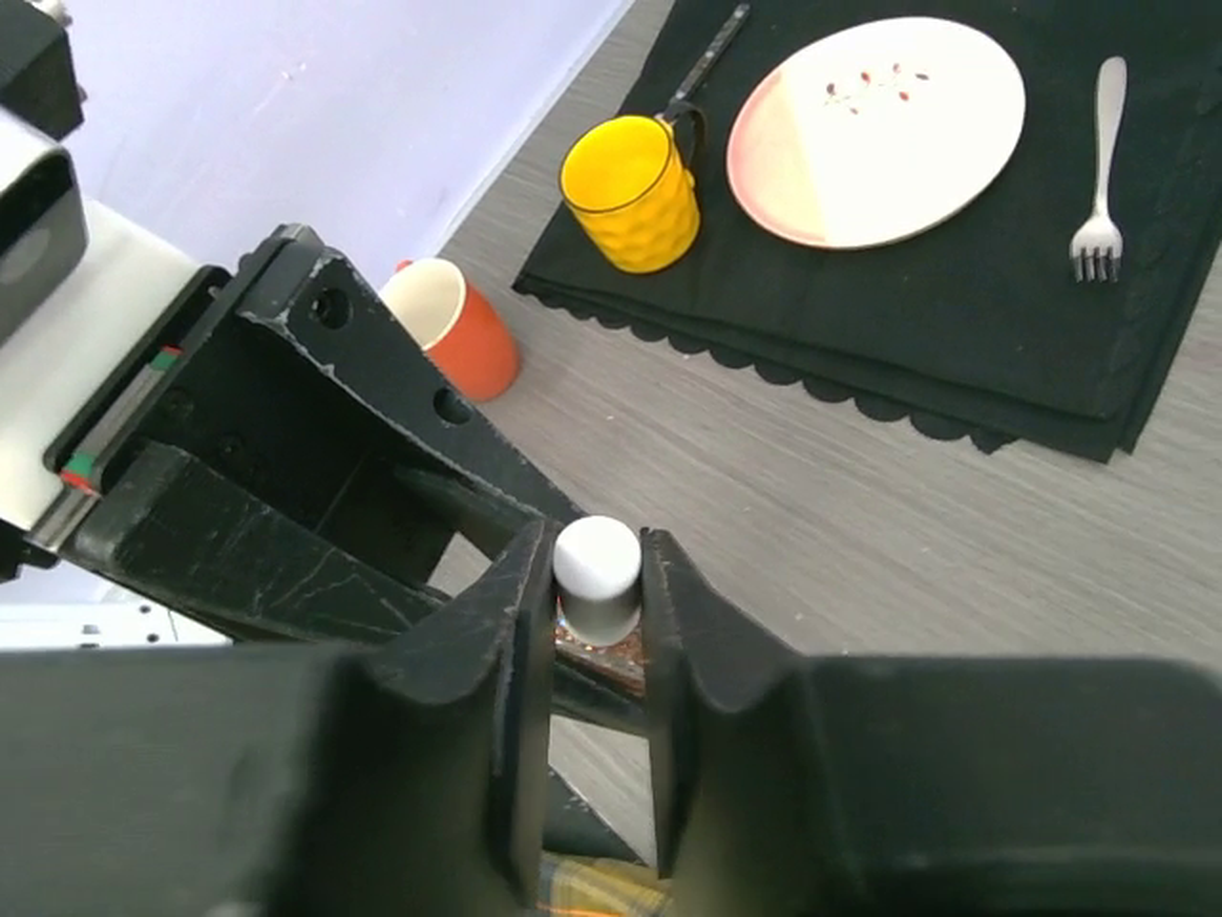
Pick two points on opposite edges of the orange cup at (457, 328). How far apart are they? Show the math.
True span ~ 12.4 cm
Opposite edges: (401, 263), (508, 387)
Apparent span = sqrt((508 - 401)**2 + (387 - 263)**2) = 164 px
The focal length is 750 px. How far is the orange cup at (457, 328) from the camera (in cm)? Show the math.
Depth = focal length * true span / apparent span = 750 * 12.4 / 164 = 56.7 cm
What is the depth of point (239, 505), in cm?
13.1
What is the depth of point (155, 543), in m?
0.122
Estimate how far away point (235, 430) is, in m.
0.146
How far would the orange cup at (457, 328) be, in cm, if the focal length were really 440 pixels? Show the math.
Depth = focal length * true span / apparent span = 440 * 12.4 / 164 = 33.3 cm
